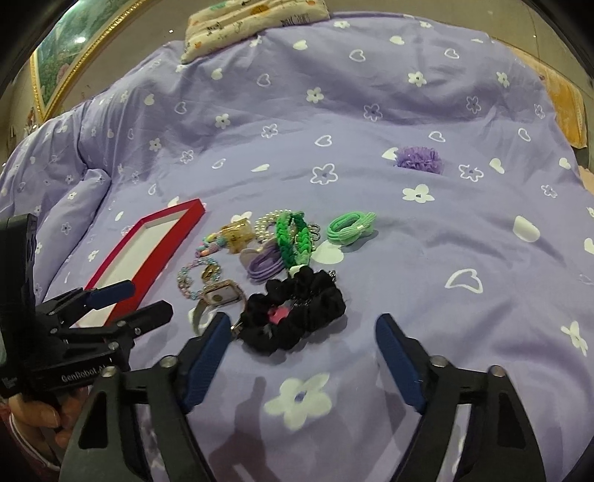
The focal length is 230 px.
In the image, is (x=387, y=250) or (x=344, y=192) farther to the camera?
(x=344, y=192)

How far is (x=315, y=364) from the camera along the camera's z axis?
0.144 m

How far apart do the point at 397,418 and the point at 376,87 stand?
0.545m

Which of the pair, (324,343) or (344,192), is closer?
(324,343)

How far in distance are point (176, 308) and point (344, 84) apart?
53.0 centimetres

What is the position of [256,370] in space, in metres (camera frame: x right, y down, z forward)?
(-0.033, 0.085, 0.150)

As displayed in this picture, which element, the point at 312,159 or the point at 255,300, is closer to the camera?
the point at 255,300

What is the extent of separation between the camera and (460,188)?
0.779 feet

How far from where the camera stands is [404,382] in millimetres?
74

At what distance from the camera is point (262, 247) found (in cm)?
23.5

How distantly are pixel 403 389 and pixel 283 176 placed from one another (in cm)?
34.6

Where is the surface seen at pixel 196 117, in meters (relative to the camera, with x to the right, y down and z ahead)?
(-0.285, -0.370, 0.487)

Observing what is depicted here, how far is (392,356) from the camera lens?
3.52 inches

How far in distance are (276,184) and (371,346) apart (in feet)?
0.949

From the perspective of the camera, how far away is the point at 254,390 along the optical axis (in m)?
0.133

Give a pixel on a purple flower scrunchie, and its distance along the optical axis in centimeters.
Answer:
(419,159), 27.7 centimeters

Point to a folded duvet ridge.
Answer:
(55, 185)

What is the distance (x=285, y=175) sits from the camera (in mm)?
358

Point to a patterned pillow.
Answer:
[252, 18]

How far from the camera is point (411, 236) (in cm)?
21.5
